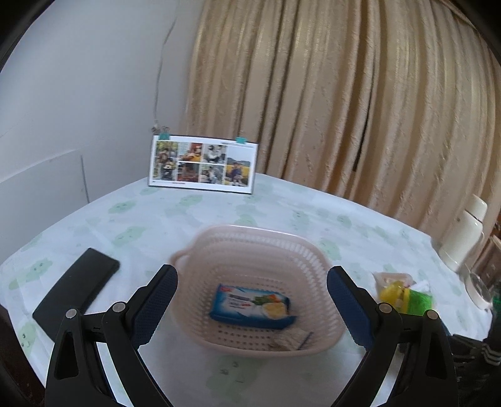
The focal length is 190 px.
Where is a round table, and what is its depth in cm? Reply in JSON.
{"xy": [131, 218], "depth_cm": 33.4}
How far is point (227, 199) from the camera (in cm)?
47.9
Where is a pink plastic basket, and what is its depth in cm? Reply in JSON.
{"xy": [200, 253], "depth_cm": 22.0}
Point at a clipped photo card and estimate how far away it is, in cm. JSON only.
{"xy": [202, 165], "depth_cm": 49.1}
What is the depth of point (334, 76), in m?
0.757
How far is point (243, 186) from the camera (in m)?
0.524
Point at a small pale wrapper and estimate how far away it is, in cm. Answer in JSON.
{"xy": [290, 340], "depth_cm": 16.2}
